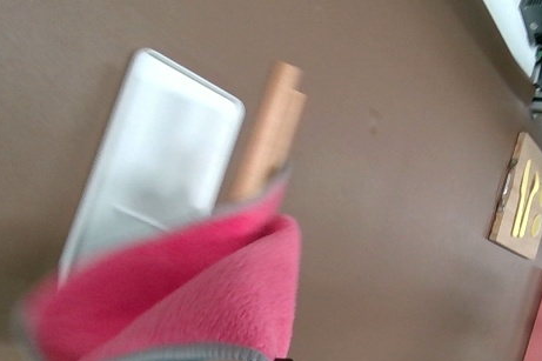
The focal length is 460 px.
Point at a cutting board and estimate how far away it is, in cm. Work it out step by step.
Position in the image: (527, 154)
Opposite edges: (512, 251), (539, 148)
Apparent span = √((539 − 512)² + (251 − 148)²) = 106 px
Physical span ≈ 24.2 cm
Depth = focal length × physical span / apparent span = 460 × 24.2 / 106 = 105.0 cm
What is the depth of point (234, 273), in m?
0.187
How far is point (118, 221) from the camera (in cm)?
35.8
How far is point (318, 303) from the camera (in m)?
0.569
